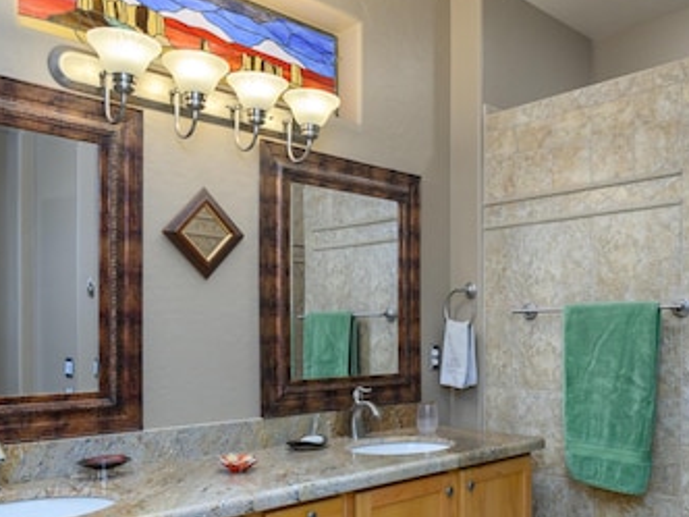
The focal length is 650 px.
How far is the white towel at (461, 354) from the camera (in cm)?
284.4
